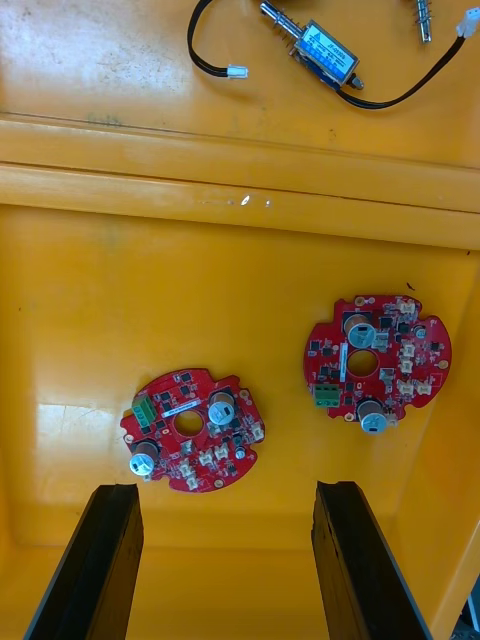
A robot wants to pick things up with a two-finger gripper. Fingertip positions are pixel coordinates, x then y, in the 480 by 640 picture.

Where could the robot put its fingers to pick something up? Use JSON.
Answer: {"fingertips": [[317, 329], [456, 334]]}

